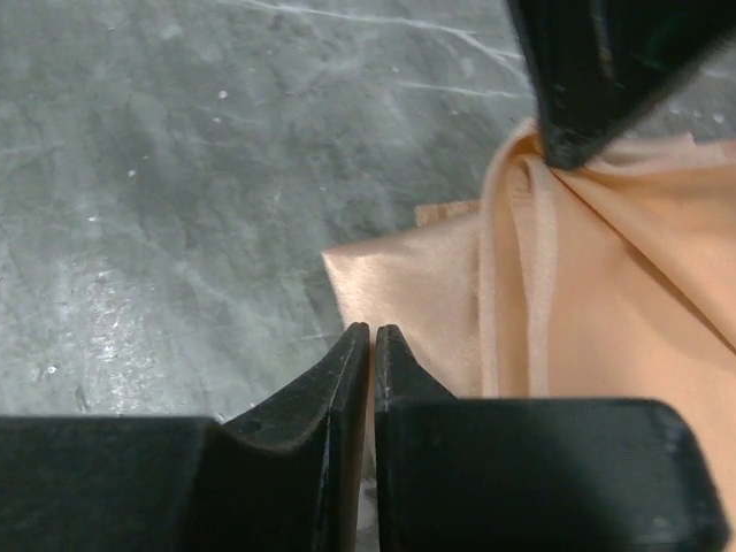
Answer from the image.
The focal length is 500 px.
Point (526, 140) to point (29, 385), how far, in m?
0.179 m
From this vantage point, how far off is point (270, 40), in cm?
19.9 cm
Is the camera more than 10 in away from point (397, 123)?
no
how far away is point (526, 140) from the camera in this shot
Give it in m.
0.167 m
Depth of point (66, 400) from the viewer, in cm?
16.0 cm
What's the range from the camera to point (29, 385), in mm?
160 mm
